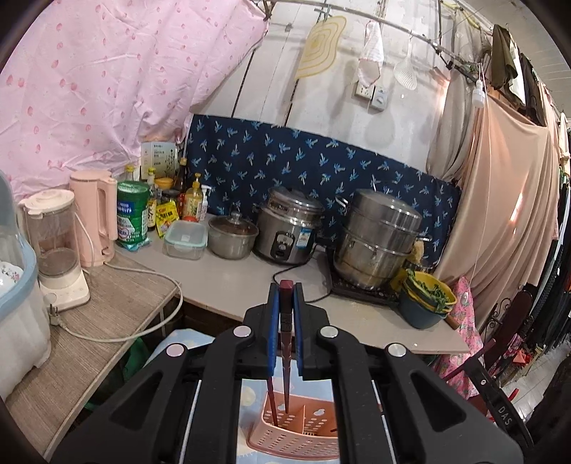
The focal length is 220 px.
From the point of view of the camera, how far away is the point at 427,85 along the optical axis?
85.7 cm

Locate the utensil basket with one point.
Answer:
(303, 428)

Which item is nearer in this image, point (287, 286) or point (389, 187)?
point (287, 286)

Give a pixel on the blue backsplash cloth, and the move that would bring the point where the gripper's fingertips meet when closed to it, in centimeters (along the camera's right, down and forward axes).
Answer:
[321,161], offset (16.2, -35.2, 81.8)

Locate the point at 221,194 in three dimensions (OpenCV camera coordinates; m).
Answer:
(-0.333, -0.191, 1.096)

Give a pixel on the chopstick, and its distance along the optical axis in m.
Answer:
[286,321], 0.118 m

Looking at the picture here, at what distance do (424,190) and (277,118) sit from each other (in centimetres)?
83.1

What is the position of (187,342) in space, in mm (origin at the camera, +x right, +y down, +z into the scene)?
(-231, 260, 428)

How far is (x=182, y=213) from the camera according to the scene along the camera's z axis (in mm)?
869

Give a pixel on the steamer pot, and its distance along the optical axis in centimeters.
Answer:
(378, 243), 66.5 centimeters

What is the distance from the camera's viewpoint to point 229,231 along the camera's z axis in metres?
0.73

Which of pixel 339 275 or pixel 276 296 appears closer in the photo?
pixel 276 296

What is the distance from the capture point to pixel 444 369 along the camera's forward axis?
606mm

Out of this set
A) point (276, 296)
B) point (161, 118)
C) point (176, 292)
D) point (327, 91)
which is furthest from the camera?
point (327, 91)

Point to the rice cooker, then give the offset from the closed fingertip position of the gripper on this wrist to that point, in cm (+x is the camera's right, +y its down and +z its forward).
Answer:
(289, 228), offset (1.3, -4.3, 63.8)

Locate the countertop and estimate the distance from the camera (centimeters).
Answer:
[228,282], 64.1 centimeters

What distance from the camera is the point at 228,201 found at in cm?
110.8

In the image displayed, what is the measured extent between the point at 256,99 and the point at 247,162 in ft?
1.16

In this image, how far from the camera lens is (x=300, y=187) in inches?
39.42

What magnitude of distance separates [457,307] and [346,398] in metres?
1.11

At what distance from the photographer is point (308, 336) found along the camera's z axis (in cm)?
8.2

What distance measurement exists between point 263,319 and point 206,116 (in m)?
1.11

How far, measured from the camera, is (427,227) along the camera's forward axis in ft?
3.05
